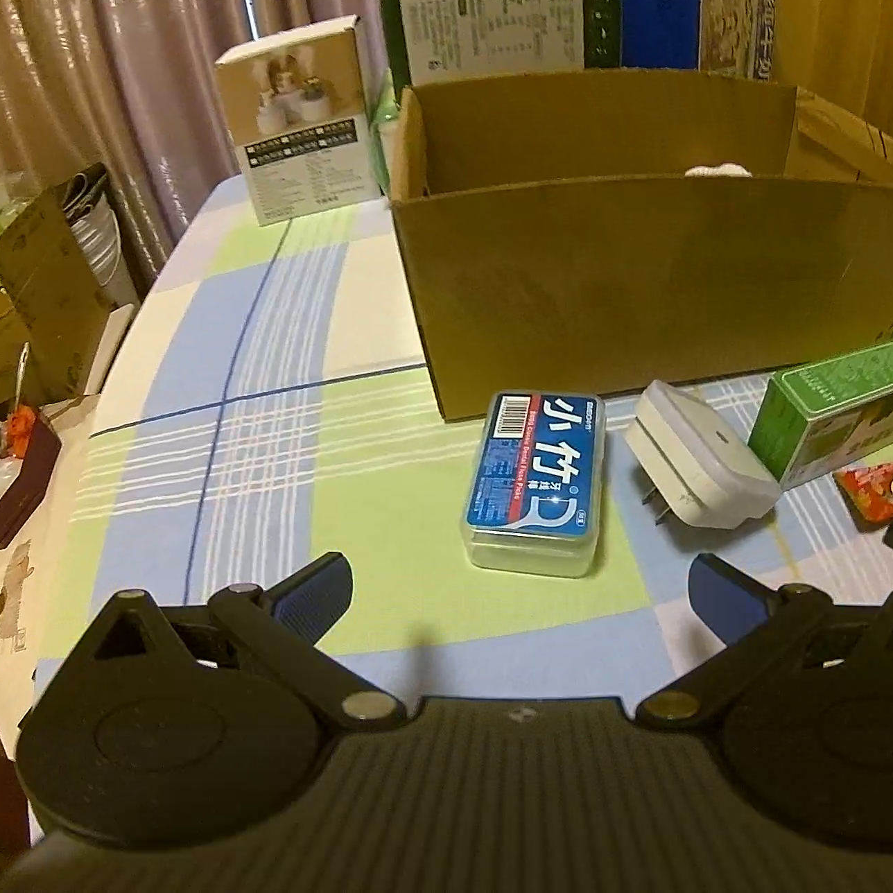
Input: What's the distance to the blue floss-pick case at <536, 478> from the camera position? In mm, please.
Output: 215 mm
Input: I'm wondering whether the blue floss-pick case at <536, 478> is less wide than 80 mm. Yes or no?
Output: Yes
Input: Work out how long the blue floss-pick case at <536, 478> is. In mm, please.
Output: 84 mm
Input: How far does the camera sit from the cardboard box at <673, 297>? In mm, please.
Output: 233 mm
